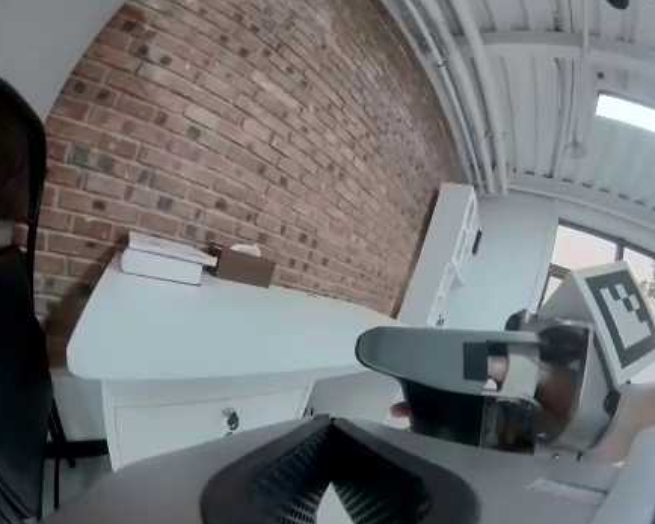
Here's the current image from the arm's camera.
- camera depth of point column 178, row 340: 0.220 metres
- sensor-to-point column 304, row 499 distance: 0.063 metres
- direct distance point column 168, row 147–point column 178, row 340: 0.656 metres
- range delta point column 334, row 305 minus point column 180, row 272: 0.506 metres
- d(point column 334, row 305, point column 269, row 162): 0.624 metres
